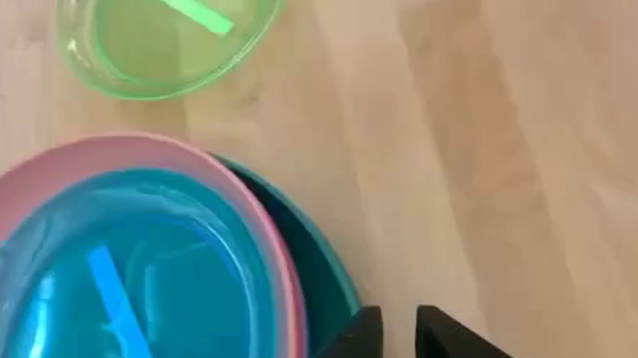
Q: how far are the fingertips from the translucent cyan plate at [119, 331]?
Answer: 16.3 cm away.
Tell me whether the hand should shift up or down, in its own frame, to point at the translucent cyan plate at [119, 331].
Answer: You'd move down.
